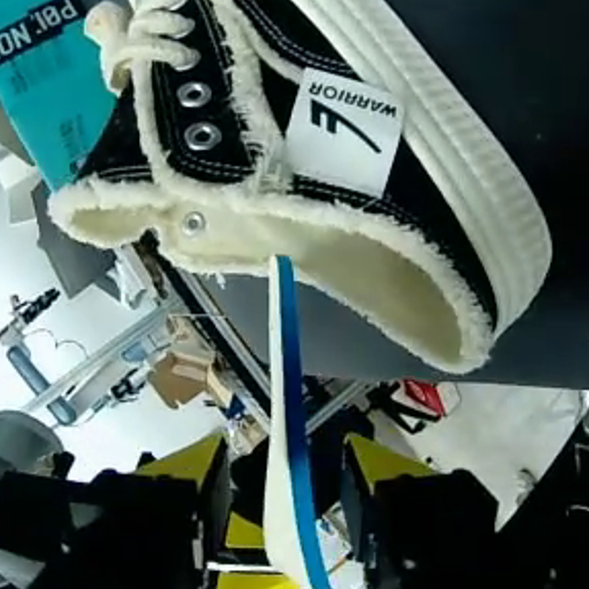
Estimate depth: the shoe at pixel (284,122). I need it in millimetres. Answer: 132
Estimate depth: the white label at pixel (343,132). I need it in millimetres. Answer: 129
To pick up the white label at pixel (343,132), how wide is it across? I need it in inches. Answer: 1.4
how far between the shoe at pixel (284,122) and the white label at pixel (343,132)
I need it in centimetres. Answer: 1.9
